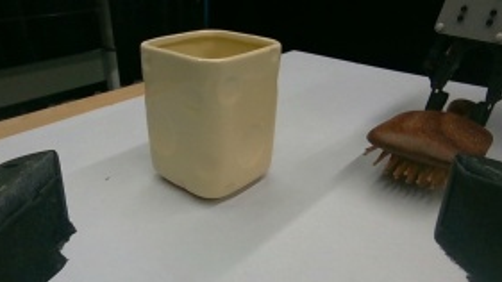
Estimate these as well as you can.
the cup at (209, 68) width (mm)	96
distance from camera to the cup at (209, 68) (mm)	241
